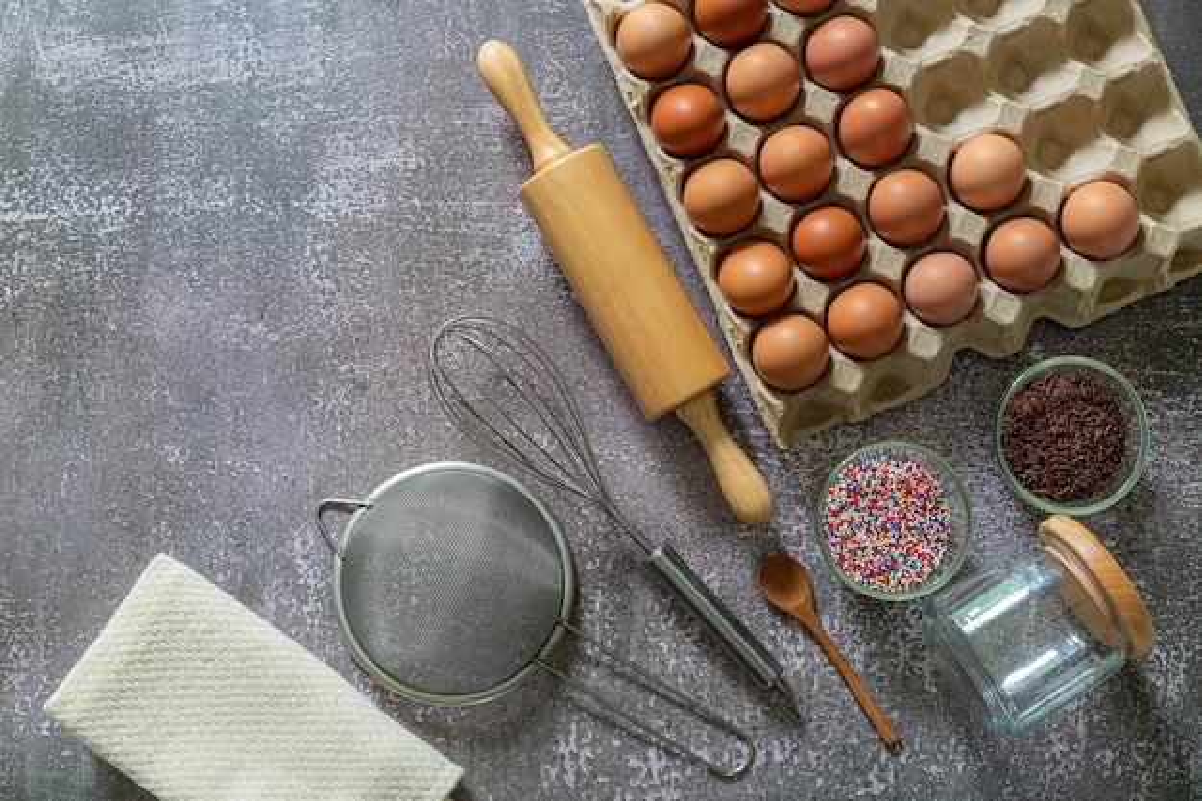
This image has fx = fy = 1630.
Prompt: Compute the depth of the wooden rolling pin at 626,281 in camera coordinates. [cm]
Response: 93.6 cm.

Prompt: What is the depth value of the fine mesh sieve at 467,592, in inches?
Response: 38.5 in.

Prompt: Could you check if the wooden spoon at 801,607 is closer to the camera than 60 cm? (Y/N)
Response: N.

